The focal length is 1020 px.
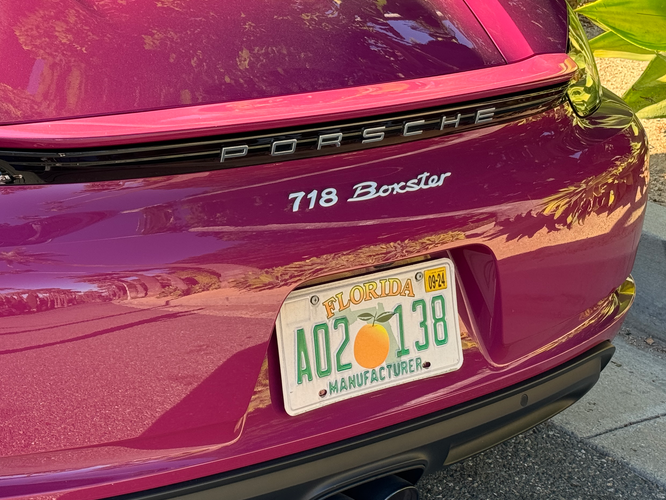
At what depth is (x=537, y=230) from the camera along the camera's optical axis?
1.94 meters

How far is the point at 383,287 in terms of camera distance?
1787 millimetres

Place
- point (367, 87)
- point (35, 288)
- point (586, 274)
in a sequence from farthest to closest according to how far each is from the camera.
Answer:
point (586, 274) > point (367, 87) > point (35, 288)

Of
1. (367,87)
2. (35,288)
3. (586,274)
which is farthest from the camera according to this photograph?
(586,274)

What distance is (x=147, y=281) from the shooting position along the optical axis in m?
1.51

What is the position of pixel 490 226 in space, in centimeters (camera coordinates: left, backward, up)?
(-28, -185, 4)

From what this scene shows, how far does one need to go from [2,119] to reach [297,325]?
57cm

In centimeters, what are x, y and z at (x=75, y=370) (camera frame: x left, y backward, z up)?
(38, -151, -18)

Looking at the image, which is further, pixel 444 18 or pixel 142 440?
pixel 444 18

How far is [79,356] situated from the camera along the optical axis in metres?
1.50

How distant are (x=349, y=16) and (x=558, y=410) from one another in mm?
970

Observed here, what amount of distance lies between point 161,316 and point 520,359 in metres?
0.82

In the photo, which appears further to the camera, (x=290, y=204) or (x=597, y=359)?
(x=597, y=359)

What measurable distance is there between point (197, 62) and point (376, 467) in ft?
2.58

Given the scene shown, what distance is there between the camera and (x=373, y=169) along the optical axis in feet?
5.61

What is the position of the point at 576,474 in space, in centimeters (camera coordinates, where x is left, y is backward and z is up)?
(-64, -271, -59)

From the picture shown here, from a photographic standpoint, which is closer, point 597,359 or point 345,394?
point 345,394

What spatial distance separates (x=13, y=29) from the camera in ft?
5.24

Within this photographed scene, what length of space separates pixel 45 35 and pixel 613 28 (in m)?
2.35

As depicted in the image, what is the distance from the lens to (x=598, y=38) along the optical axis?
387cm

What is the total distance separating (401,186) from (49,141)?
1.94 ft

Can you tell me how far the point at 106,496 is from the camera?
1587mm

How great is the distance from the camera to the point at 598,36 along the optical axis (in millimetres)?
3914
